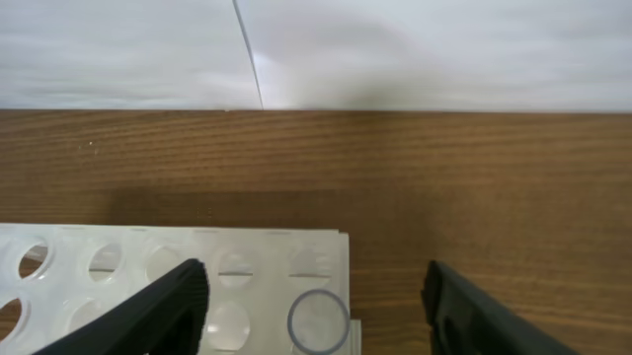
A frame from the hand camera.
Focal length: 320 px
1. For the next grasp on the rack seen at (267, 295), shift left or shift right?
The answer is left.
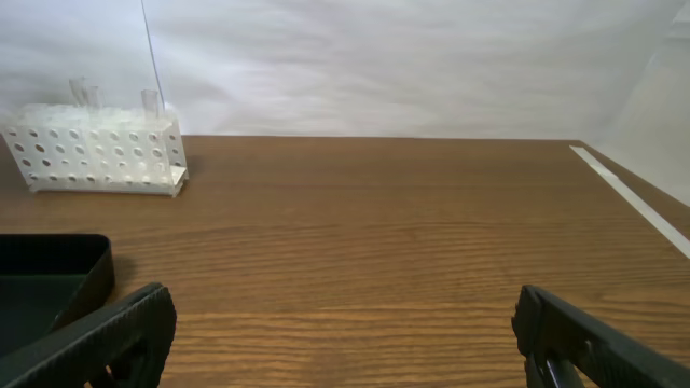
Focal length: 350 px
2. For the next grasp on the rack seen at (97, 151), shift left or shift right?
The answer is left.
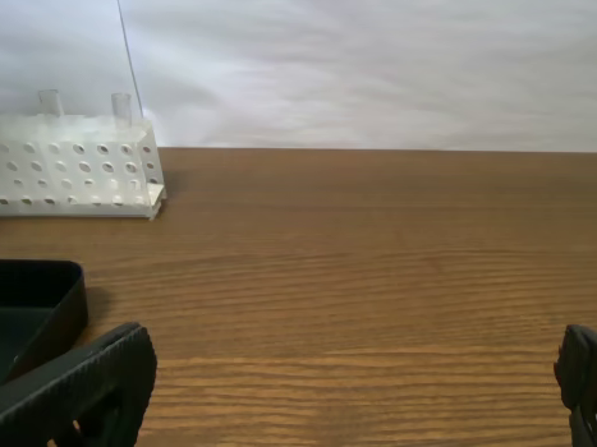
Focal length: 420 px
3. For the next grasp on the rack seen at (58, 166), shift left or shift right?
The answer is left.
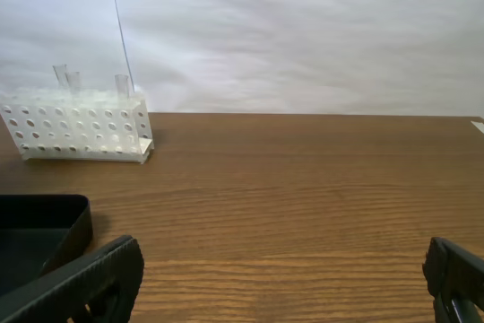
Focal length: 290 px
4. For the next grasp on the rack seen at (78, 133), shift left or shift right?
The answer is left.
